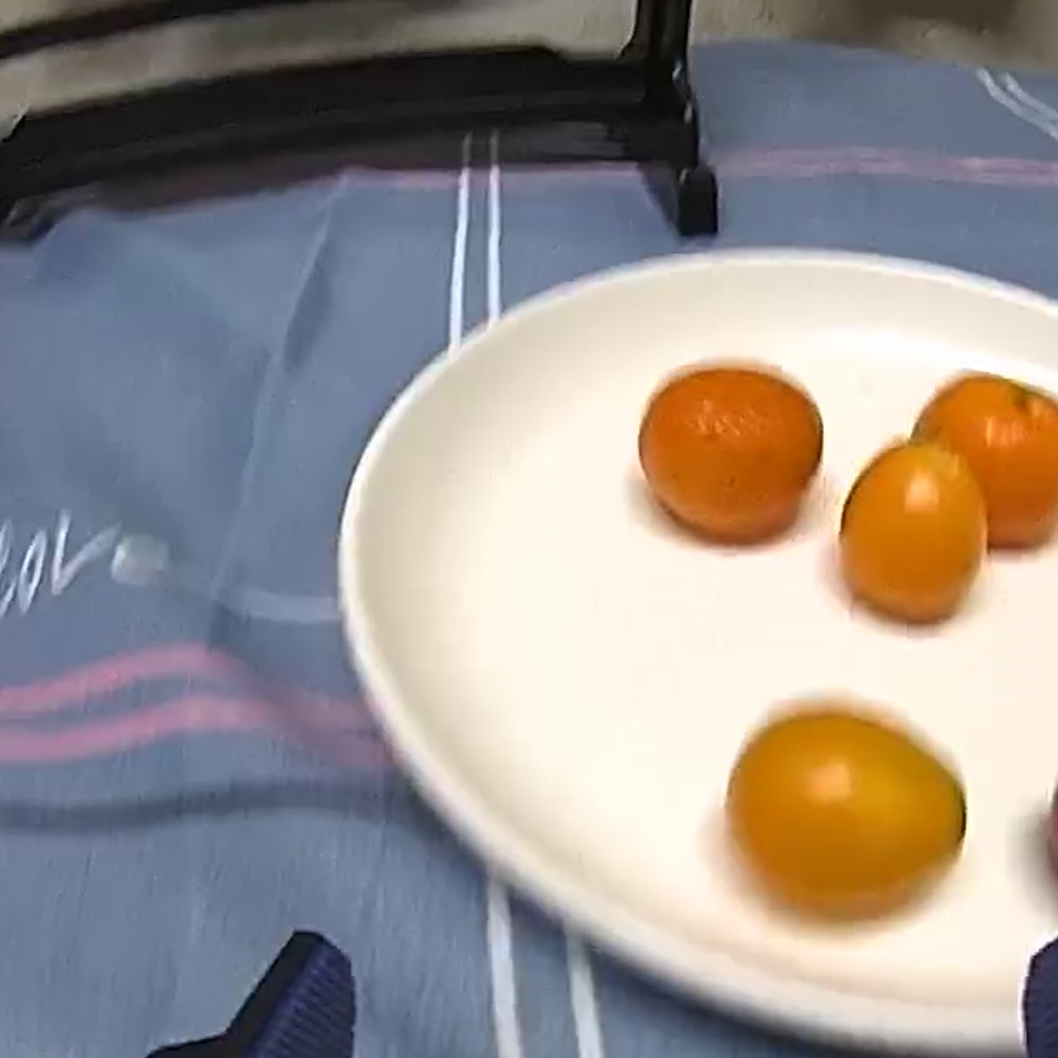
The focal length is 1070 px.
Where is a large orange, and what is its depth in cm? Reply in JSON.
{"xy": [728, 440], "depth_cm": 24.8}
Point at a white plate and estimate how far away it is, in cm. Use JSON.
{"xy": [563, 667], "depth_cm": 23.1}
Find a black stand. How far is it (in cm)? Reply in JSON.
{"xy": [574, 103], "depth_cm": 42.2}
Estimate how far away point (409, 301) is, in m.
0.35
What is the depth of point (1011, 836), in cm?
20.9
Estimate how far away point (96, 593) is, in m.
0.23
